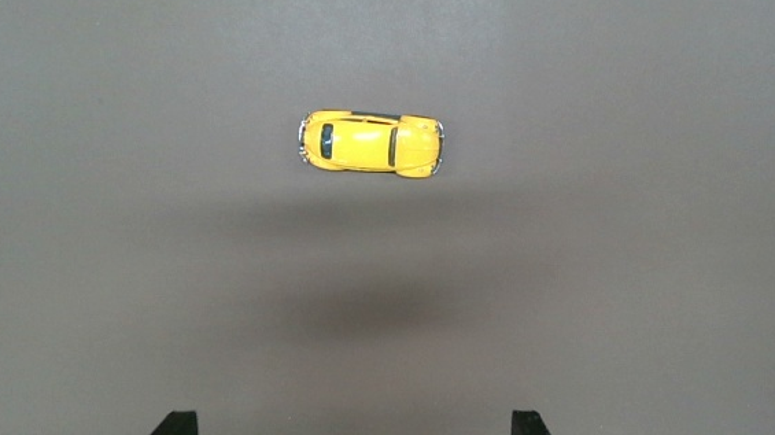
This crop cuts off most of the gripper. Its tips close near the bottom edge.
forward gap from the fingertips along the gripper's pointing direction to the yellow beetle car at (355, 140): 23 cm.
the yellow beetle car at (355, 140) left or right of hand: Left.
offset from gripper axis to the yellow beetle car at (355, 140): Left: 1 cm / up: 10 cm.
